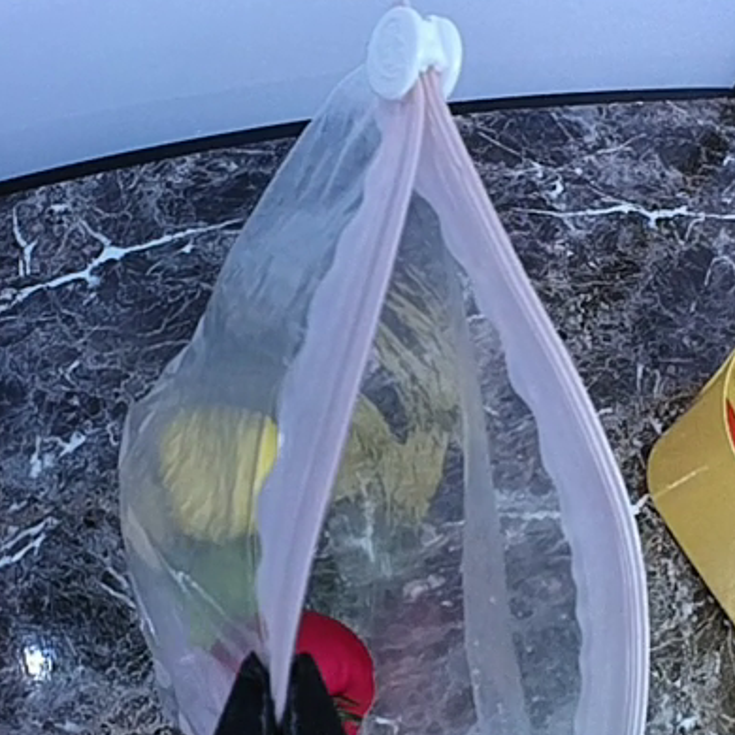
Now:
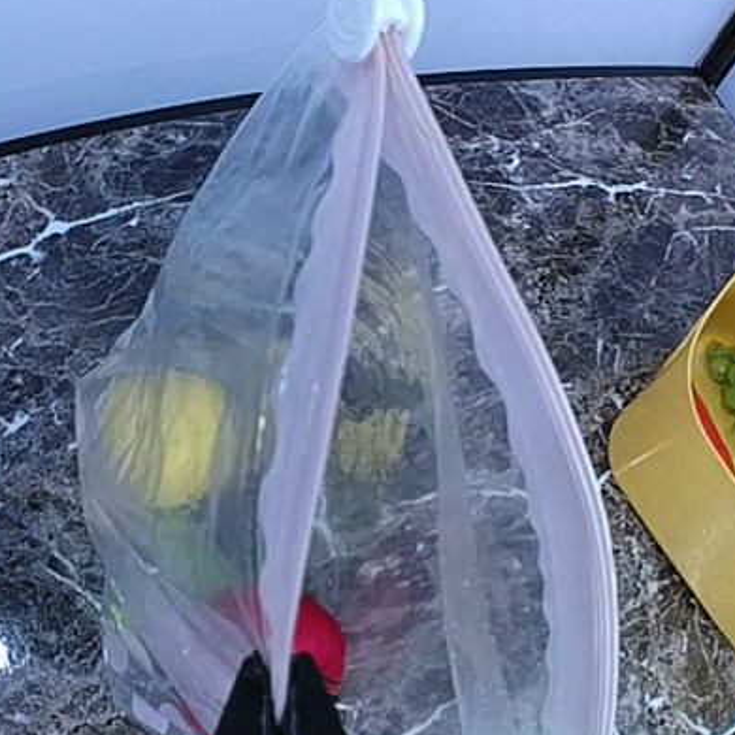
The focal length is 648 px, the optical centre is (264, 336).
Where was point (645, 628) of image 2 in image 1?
[679, 649]
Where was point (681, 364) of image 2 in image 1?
[718, 388]
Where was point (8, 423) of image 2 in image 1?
[65, 443]
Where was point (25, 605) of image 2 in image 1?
[79, 619]
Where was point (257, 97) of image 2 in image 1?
[304, 126]
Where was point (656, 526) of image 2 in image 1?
[692, 549]
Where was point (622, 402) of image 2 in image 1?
[661, 426]
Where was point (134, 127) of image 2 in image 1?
[187, 154]
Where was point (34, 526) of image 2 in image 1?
[89, 543]
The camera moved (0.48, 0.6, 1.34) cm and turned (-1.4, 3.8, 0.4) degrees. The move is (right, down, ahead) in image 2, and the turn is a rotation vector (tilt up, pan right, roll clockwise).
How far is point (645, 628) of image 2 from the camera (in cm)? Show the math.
Match in image 1: (679, 649)
Lens distortion: too large to triangulate
Depth by eye ≈ 34.9 cm
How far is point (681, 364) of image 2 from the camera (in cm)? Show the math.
Match in image 1: (718, 388)
Lens distortion: too large to triangulate
Depth by eye ≈ 31.2 cm
